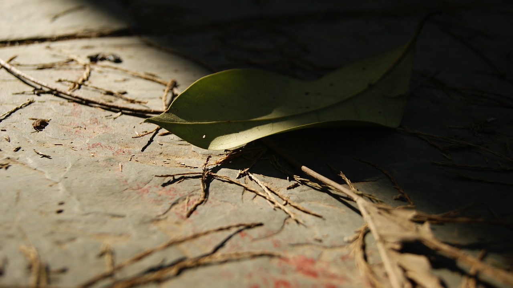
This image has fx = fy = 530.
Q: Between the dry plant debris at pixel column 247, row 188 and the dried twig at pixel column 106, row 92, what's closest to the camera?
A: the dry plant debris
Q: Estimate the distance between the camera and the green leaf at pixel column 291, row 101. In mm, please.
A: 147mm
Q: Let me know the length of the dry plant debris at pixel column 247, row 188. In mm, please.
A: 41mm
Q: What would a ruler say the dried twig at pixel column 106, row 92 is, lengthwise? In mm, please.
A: 29mm
